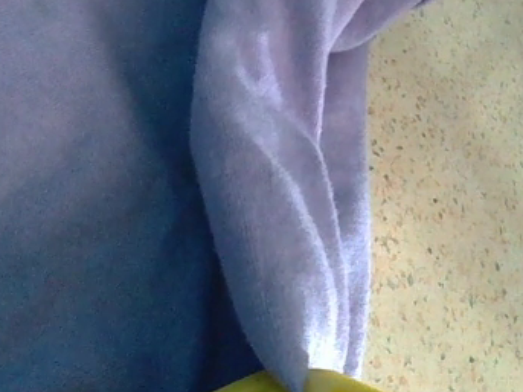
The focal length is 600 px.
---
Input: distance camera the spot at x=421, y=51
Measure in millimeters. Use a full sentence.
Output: The z-distance from the camera to the spot at x=421, y=51 is 236 millimetres.
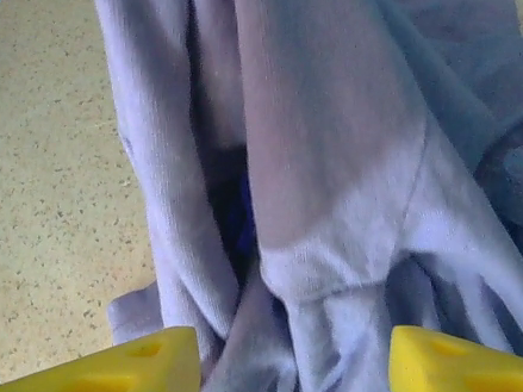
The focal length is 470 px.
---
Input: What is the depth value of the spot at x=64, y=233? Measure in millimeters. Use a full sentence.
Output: From where the picture was taken, the spot at x=64, y=233 is about 353 millimetres away.
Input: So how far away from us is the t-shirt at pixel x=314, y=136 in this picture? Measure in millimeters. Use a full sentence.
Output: The t-shirt at pixel x=314, y=136 lies at roughly 93 millimetres from the camera.
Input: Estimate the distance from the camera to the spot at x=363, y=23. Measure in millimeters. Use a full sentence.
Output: In camera coordinates, the spot at x=363, y=23 has a depth of 88 millimetres.
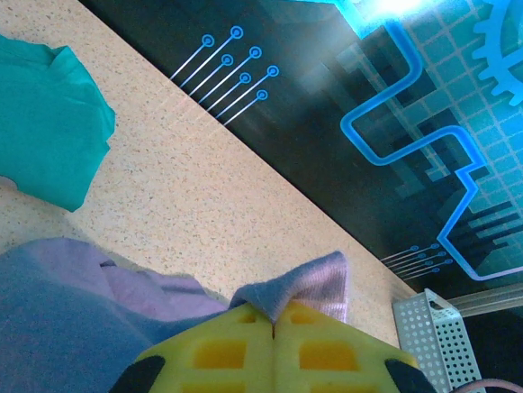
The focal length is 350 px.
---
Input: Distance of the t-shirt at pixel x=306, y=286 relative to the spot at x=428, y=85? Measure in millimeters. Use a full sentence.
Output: Between the spot at x=428, y=85 and the t-shirt at pixel x=306, y=286, the distance is 508 millimetres.
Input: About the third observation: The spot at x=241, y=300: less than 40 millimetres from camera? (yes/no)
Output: no
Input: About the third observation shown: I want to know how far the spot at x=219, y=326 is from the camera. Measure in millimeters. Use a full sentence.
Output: The image puts the spot at x=219, y=326 at a depth of 75 millimetres.
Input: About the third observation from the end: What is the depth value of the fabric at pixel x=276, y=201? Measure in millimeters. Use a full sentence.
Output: Relative to the camera, the fabric at pixel x=276, y=201 sits at a depth of 100 millimetres.
